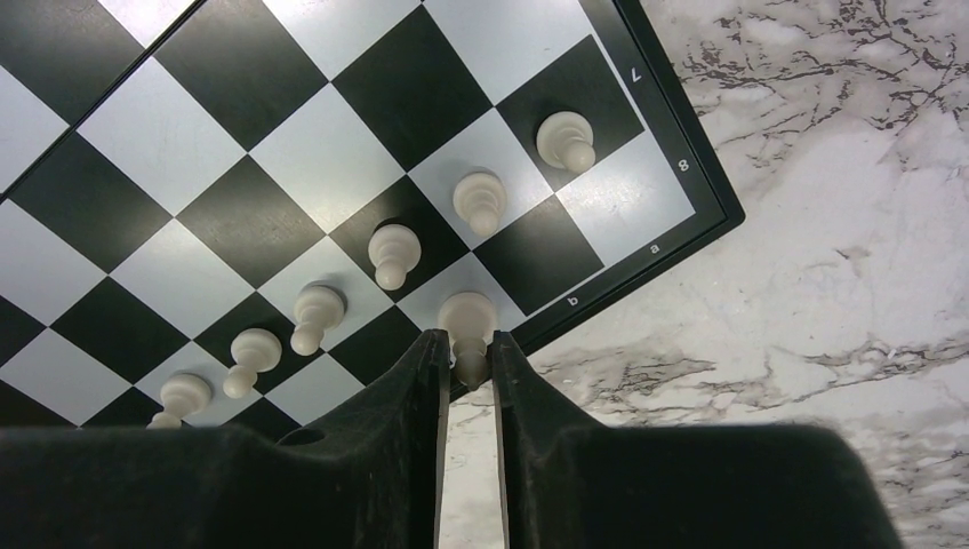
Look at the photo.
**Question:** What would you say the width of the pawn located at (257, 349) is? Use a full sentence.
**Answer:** To grasp the pawn located at (257, 349), the gripper must open about 12 mm.

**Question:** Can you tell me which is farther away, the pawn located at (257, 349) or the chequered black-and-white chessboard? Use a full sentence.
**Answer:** Between the chequered black-and-white chessboard and the pawn located at (257, 349), the one that lies farther from the camera is the pawn.

